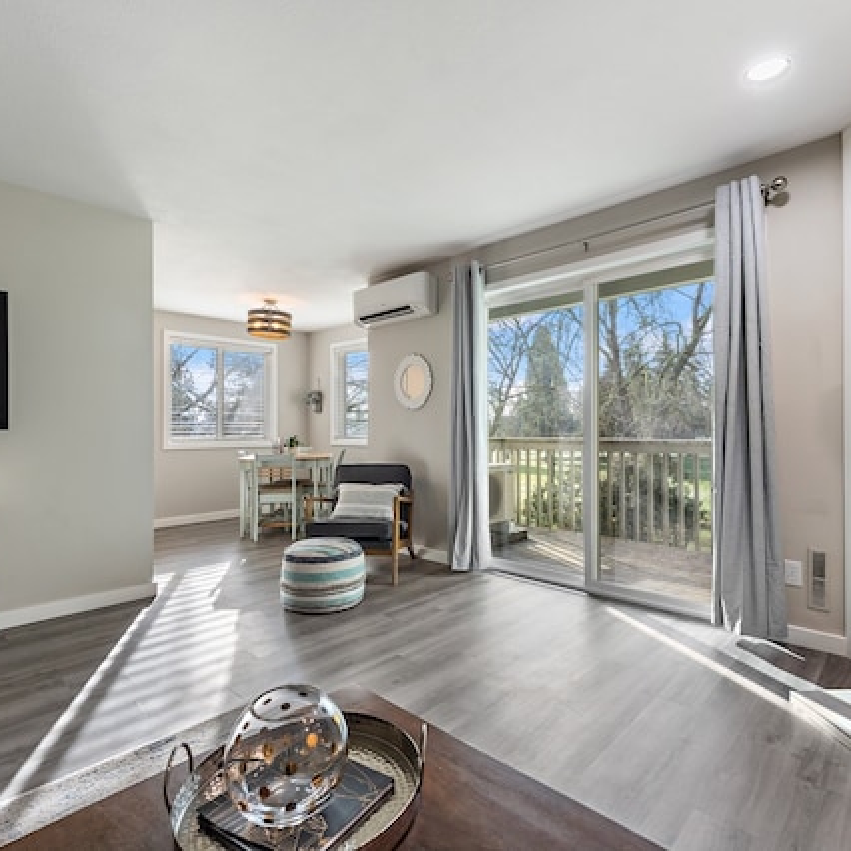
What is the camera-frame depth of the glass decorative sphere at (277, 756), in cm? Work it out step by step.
Edge pixels: (287, 684), (287, 827)
Real size parallel to the image plane ~ 25.5 cm
Size in pixels = 827 - 684 = 143 px
Focal length ~ 510 px
Depth = focal length * real size / size in pixels = 510 * 25.5 / 143 = 90.9 cm
